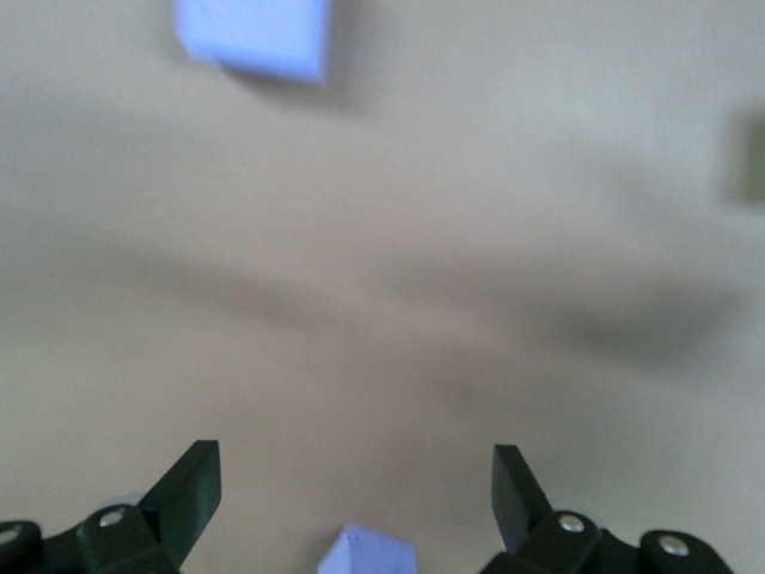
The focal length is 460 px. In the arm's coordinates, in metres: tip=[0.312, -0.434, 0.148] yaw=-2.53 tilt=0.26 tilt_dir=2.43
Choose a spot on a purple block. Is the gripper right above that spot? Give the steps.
Purple block: at (258, 36)
Where the gripper would land: (354, 307)
Offset right in the picture: about -0.037 m
Offset up in the picture: about 0.152 m
Picture right, in the arm's axes = (cos(yaw), sin(yaw)) = (cos(-2.53), sin(-2.53)) = (-0.819, -0.574)
Picture up, in the arm's axes = (-sin(yaw), cos(yaw)) = (0.574, -0.819)
Move = offset right * picture right + offset up * picture up = -0.037 * (-0.819, -0.574) + 0.152 * (0.574, -0.819) = (0.118, -0.103) m
Target = tip + move = (0.312, -0.434) + (0.118, -0.103) = (0.430, -0.537) m
Distance to move = sqrt(0.118^2 + (-0.103)^2) = 0.157 m
Lined up (within 0.02 m)? 0.157 >= 0.02, so no
